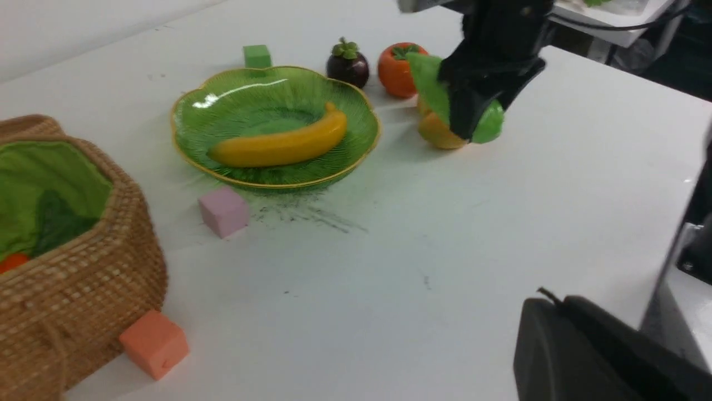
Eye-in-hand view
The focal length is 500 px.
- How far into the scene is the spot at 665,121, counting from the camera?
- ~28.8 in
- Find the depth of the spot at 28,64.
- ~28.2 in
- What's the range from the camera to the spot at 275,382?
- ~16.1 in
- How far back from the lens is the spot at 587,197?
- ~23.2 in
